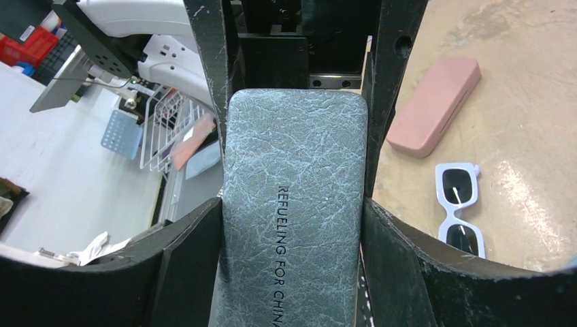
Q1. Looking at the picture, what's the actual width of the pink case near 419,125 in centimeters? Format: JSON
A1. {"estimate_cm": 7.2}

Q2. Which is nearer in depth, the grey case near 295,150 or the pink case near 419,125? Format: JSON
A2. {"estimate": "grey case"}

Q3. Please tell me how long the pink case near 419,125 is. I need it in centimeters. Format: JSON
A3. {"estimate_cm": 16.7}

